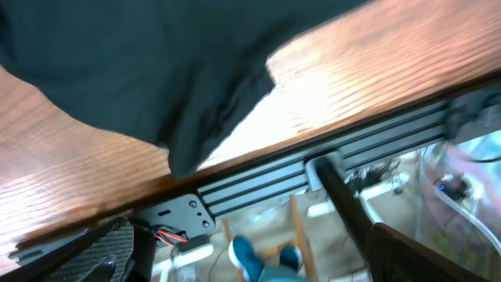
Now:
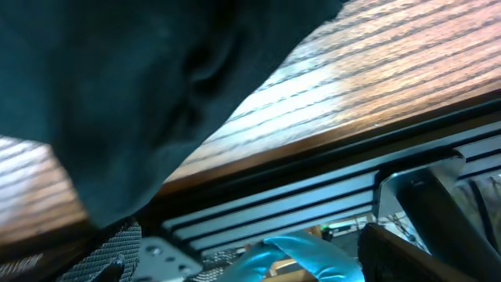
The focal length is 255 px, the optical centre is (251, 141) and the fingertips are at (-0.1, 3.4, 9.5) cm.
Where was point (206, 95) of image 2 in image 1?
[223, 122]
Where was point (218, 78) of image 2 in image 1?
[229, 114]
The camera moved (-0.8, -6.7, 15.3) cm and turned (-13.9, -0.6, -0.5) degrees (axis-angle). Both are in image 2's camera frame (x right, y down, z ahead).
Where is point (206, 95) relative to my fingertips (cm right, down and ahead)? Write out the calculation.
Match in image 1: (223, 122)
Lens distortion: small
Without the rotation = (223, 122) rotated by (13.9, 0.6, 0.5) degrees = (225, 57)
Parallax in y = 57 - 95 = -38 px
Pixels from centre = 57 - 141 = -84 px
Depth = (focal length * move down - pixels from centre * move ahead) / parallax = (255 * (-6.7) - (-84) * 15.3) / (-38) = (-1708.5 - (-1285.2)) / (-38) = -423.3 / (-38) = 11.1 cm
Right of the camera = (x - centre x) * depth / focal length = (206 - 251) * 11.1 / 255 = -2.0 cm
Down from the camera = (y - centre y) * depth / focal length = (95 - 141) * 11.1 / 255 = -2.0 cm
From the fingertips = (right, down, depth) - fingertips = (-2.0, -2.0, 11.1) - (-0.1, 3.4, 9.5) = (-1.9, -5.4, 1.6) cm
If I closed now, would that point be between the fingertips? no
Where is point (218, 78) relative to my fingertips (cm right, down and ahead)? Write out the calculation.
Match in image 1: (229, 114)
Lens distortion: small
Without the rotation = (229, 114) rotated by (13.9, 0.6, 0.5) degrees = (231, 48)
Parallax in y = 48 - 78 = -30 px
Pixels from centre = 48 - 141 = -93 px
Depth = (focal length * move down - pixels from centre * move ahead) / parallax = (255 * (-6.7) - (-93) * 15.3) / (-30) = (-1708.5 - (-1422.9)) / (-30) = -285.6 / (-30) = 9.5 cm
Right of the camera = (x - centre x) * depth / focal length = (218 - 251) * 9.5 / 255 = -1.2 cm
Down from the camera = (y - centre y) * depth / focal length = (78 - 141) * 9.5 / 255 = -2.3 cm
From the fingertips = (right, down, depth) - fingertips = (-1.2, -2.3, 9.5) - (-0.1, 3.4, 9.5) = (-1.1, -5.7, 0.0) cm
If I closed now, would that point be between the fingertips? no
